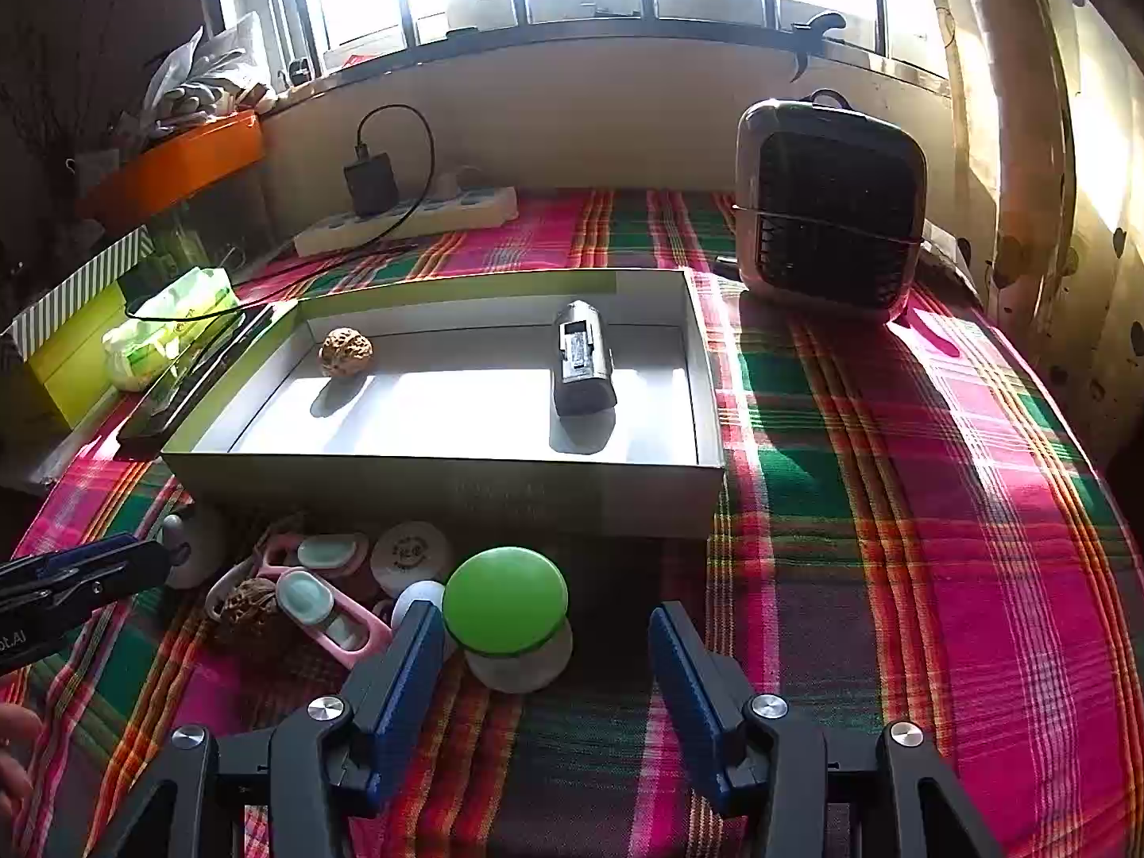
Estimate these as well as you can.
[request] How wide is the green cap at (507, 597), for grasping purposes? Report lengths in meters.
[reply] 0.03
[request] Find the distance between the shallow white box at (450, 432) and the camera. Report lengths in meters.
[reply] 0.22
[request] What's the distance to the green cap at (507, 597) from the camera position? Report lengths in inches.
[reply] 5
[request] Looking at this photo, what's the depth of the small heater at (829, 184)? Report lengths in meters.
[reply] 0.20
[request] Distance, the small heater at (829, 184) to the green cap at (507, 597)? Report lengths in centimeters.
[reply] 27
